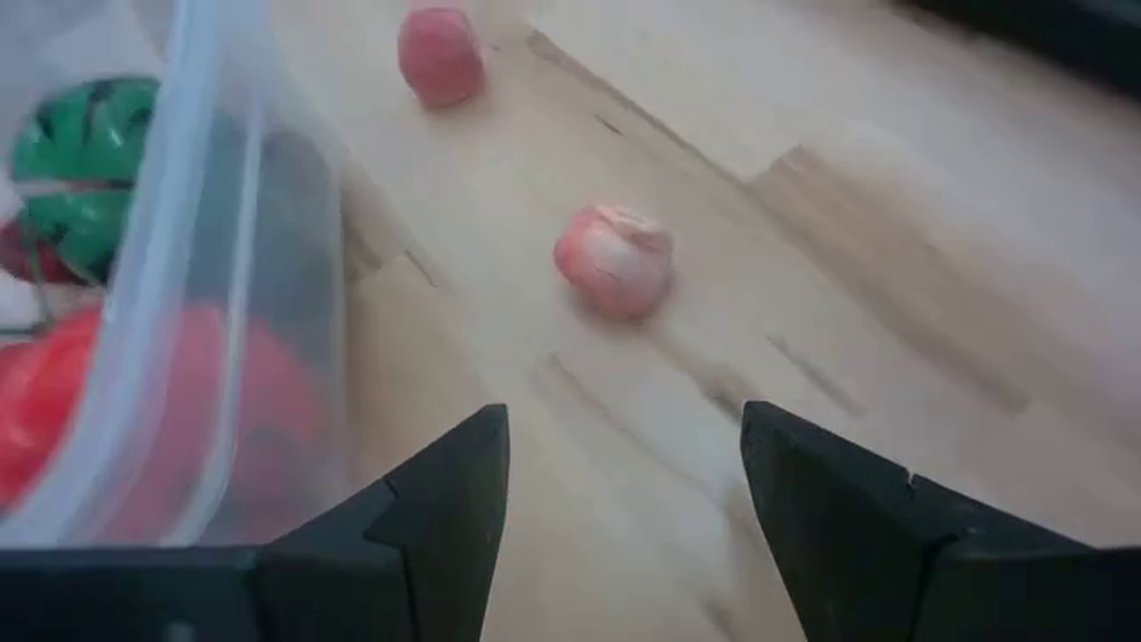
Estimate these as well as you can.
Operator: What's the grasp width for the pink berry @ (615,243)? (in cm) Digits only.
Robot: 3.2
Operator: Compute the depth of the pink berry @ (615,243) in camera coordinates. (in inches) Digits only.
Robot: 5.8
